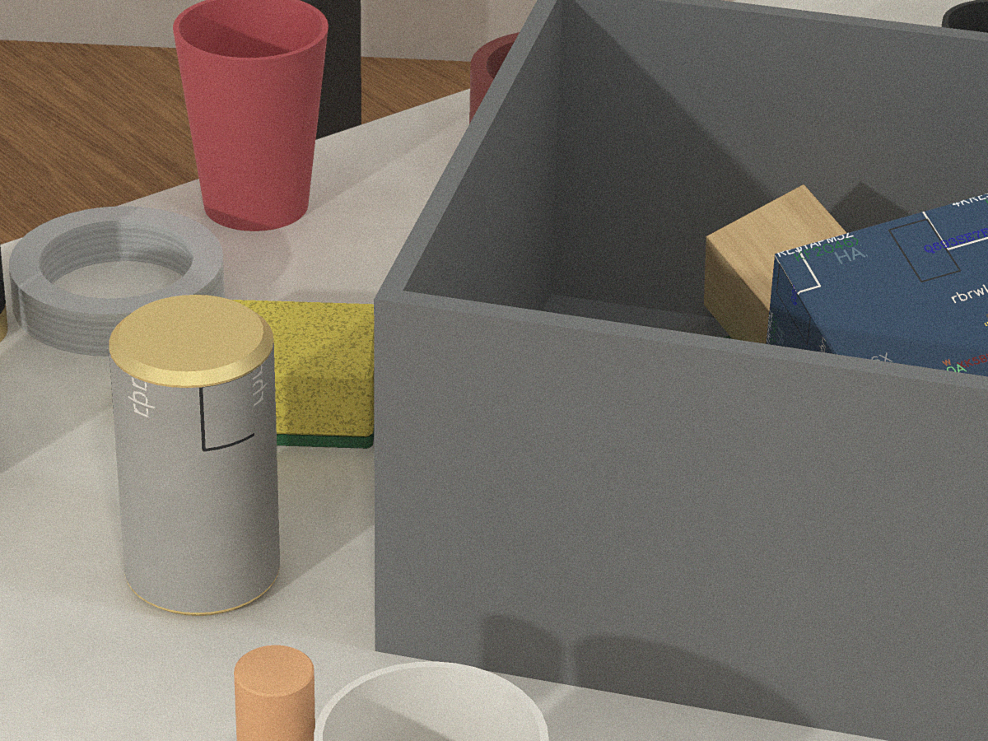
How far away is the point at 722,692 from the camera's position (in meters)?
1.026

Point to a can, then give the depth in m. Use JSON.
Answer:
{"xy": [196, 453], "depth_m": 1.025}

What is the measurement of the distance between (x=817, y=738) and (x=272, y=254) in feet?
1.448

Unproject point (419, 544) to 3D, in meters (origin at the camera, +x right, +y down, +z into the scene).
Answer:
(-0.030, 0.069, 1.023)

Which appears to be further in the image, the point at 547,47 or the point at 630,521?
the point at 547,47

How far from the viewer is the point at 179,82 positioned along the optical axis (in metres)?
3.547

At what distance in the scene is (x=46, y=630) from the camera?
1065mm

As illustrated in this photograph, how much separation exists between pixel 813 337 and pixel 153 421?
26.4 centimetres

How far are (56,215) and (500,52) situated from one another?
1887mm

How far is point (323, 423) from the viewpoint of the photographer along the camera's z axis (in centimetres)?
117.2

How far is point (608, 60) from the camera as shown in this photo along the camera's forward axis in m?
1.216

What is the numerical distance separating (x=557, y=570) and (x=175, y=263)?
37.2 cm

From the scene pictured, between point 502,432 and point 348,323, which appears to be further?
point 348,323

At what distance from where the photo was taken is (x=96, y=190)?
328.7cm

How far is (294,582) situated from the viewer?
3.594 feet

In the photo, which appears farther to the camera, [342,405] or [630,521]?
[342,405]

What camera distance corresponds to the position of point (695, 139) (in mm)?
1227

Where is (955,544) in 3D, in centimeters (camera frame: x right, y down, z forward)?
(17.3, 6.5, 96.2)
